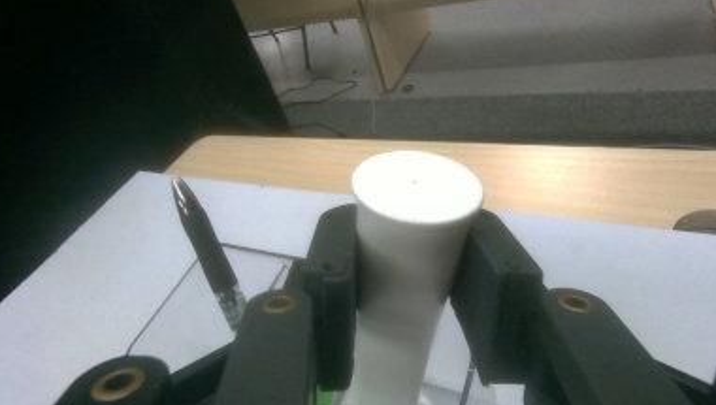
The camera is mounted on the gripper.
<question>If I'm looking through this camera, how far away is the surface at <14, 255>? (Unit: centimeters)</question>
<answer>That's 94.2 cm.</answer>
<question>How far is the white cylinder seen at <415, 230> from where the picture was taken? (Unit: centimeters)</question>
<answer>Maybe 7.7 cm.</answer>
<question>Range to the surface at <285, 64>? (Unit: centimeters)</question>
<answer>That's 234.6 cm.</answer>
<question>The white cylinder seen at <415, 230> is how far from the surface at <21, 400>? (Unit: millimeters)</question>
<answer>roughly 361 mm</answer>
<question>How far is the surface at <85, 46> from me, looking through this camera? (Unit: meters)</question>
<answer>1.067 m, roughly.</answer>
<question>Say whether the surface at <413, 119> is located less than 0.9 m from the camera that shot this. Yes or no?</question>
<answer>no</answer>
